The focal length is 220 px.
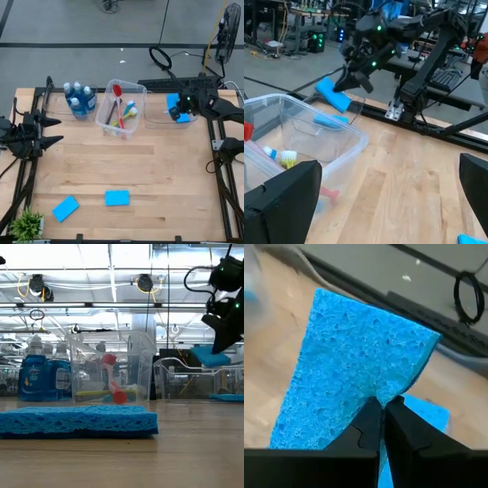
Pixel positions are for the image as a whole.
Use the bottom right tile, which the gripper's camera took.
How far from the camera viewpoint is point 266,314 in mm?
274

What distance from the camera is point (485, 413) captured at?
24.4 cm

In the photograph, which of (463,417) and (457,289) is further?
(457,289)

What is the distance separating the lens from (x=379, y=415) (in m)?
0.082

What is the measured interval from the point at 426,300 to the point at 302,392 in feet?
4.505

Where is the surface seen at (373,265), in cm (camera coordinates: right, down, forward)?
(4.5, -66.6, 145.2)

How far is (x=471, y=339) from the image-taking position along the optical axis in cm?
27.2

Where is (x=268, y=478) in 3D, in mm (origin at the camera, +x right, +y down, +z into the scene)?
(-16, 19, 35)

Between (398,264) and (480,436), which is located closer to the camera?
(480,436)

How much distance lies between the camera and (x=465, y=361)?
260 mm

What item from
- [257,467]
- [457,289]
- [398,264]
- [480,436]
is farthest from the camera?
[398,264]

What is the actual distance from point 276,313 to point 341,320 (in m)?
0.199

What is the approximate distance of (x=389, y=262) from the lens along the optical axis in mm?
1473

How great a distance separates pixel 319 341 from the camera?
116mm

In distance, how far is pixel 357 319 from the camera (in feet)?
0.357

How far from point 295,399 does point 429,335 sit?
77mm

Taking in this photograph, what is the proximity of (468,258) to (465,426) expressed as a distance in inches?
65.27
